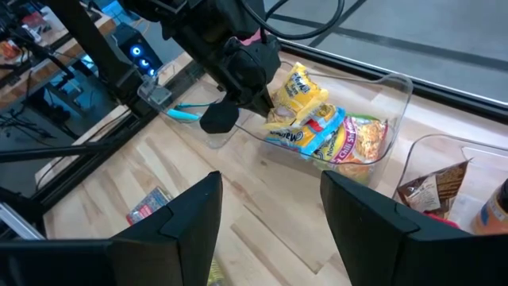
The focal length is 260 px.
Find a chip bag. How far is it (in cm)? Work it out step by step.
Position in the image: (353, 145)
Edge pixels: (332, 137), (379, 154)
Size in the image = sqrt((379 - 332)^2 + (154 - 137)^2) = 50 px
Actual size: about 7.5 cm
Depth = focal length * actual size / size in the image = 260 * 7.5 / 50 = 39.0 cm
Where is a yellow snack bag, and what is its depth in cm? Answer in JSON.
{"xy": [298, 98], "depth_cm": 41.5}
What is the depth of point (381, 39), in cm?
187.1
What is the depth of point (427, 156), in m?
0.40
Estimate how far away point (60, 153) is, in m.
0.60
